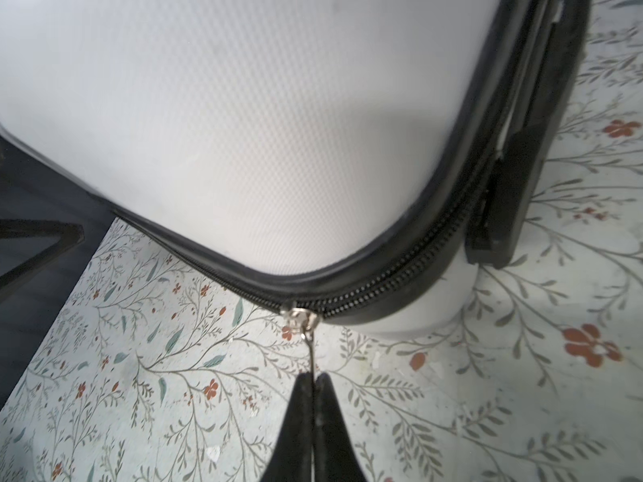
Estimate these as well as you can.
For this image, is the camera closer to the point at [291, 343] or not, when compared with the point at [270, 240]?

No.

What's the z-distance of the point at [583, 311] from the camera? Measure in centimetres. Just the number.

13.9

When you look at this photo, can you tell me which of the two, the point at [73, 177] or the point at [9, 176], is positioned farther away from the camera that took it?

point at [9, 176]

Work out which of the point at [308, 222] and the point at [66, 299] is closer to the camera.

point at [308, 222]

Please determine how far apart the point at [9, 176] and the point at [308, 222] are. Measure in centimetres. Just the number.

73.3

